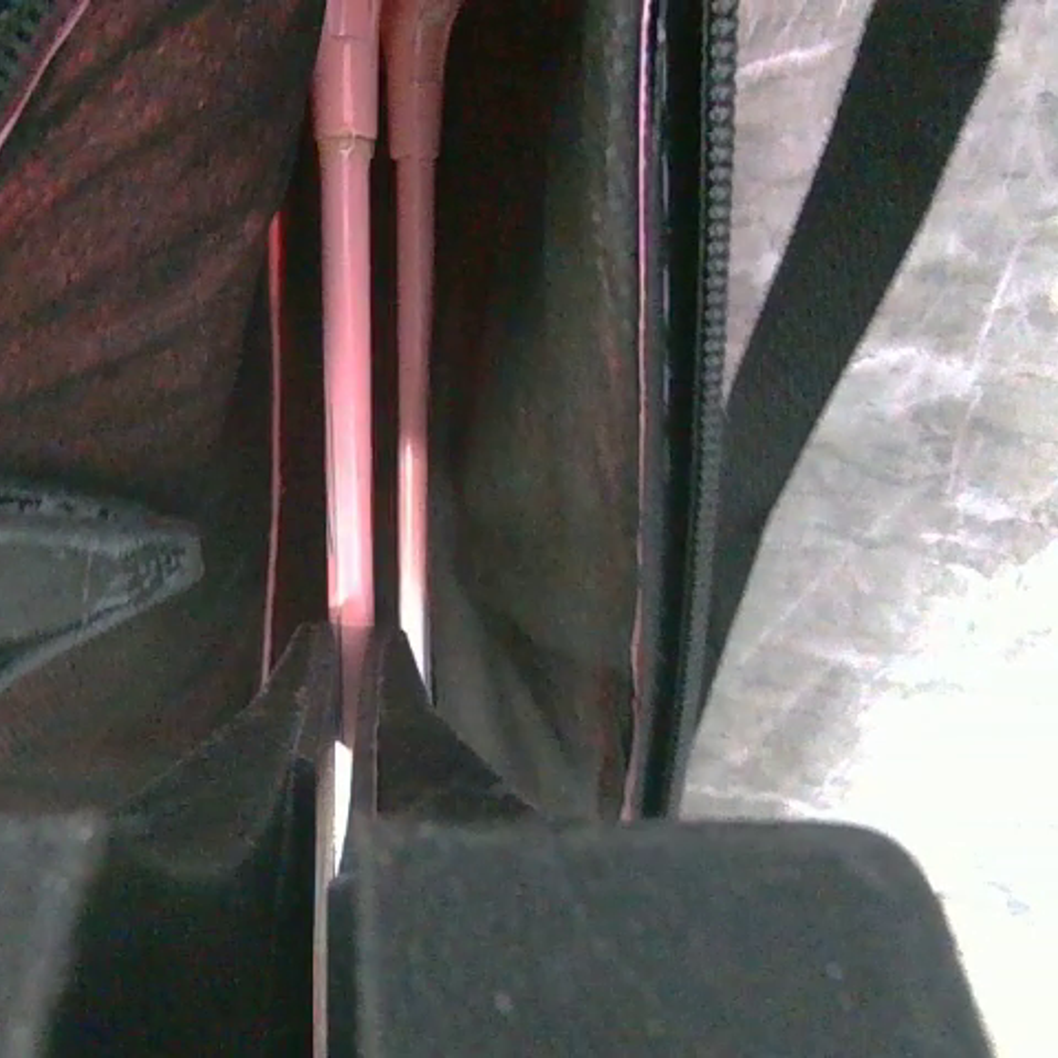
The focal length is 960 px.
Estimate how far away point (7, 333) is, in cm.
9.9
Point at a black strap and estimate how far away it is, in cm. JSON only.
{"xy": [878, 214], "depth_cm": 20.5}
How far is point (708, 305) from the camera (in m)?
0.095
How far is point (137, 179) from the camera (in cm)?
9.7
